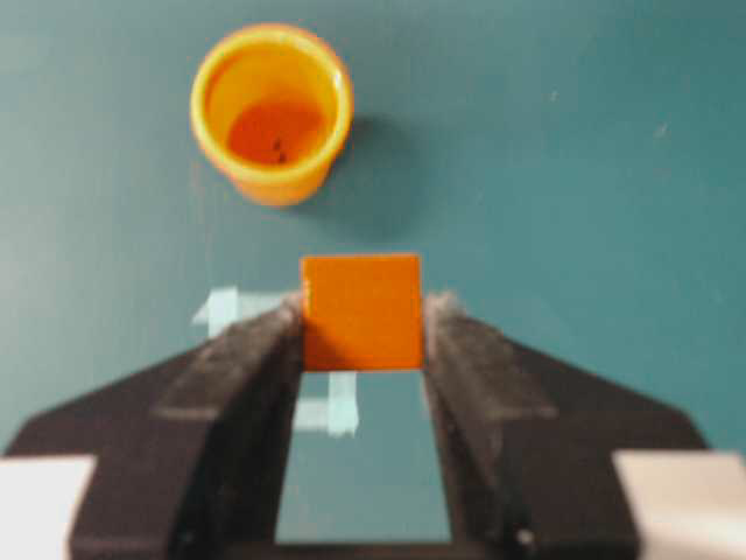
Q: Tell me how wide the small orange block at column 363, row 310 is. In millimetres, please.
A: 24 millimetres
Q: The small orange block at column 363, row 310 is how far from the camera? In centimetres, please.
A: 15.4 centimetres
